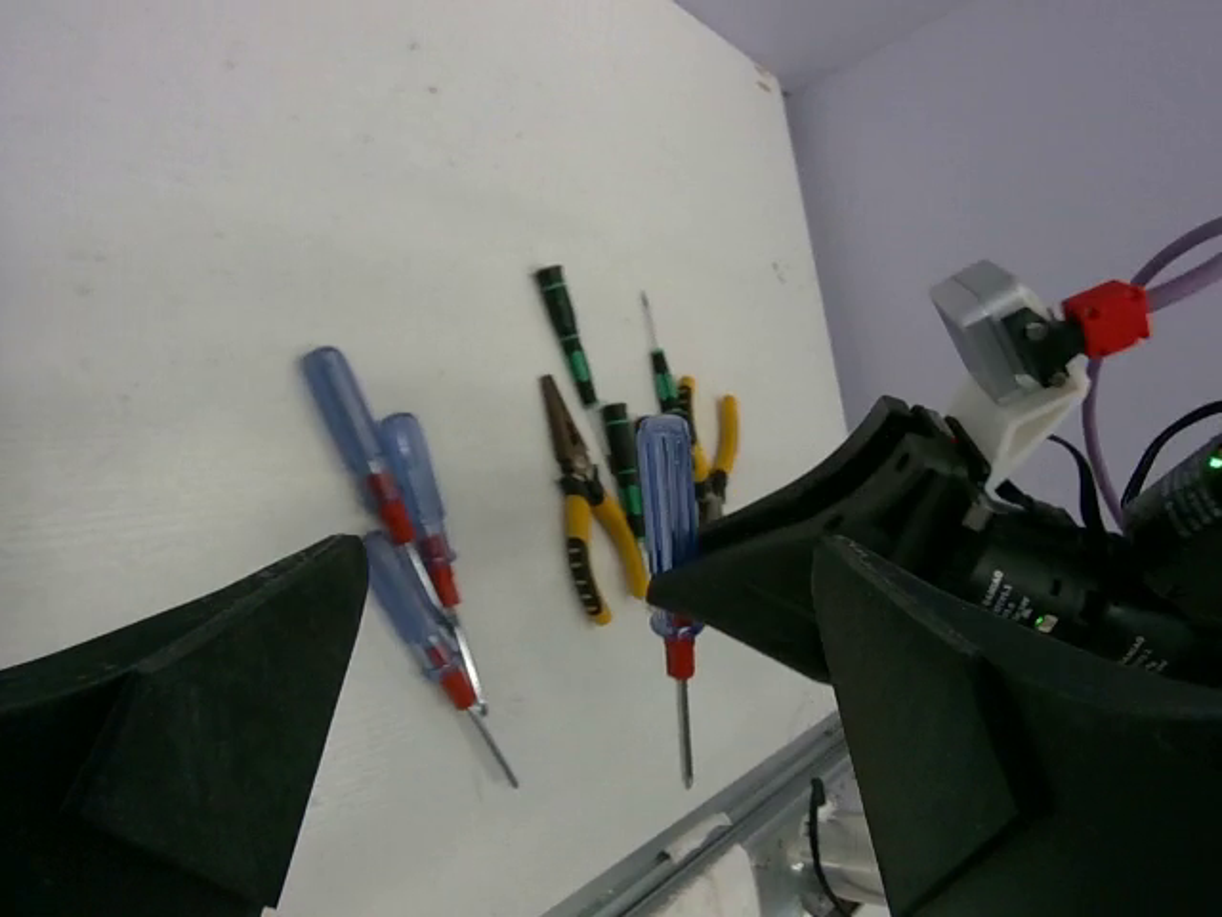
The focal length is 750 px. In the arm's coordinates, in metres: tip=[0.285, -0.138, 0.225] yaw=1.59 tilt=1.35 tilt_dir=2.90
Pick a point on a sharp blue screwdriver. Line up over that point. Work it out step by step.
Sharp blue screwdriver: at (663, 438)
Where the gripper would land: (161, 641)
Error right in the picture ≈ 0.102 m
Error up in the picture ≈ 0.070 m
Picture right, in the arm's axes = (cos(yaw), sin(yaw)) = (cos(1.59), sin(1.59)) = (-0.019, 1.000)
Picture up, in the arm's axes = (-sin(yaw), cos(yaw)) = (-1.000, -0.019)
Move = error right × picture right + error up × picture up = 0.102 × (-0.019, 1.000) + 0.070 × (-1.000, -0.019) = (-0.072, 0.101) m
New position = tip + move = (0.285, -0.138) + (-0.072, 0.101) = (0.213, -0.037) m
Length of the move = √((-0.072)² + 0.101²) = 0.124 m
Lined up before the move (within 0.02 m)? 0.124 ≥ 0.02, so no
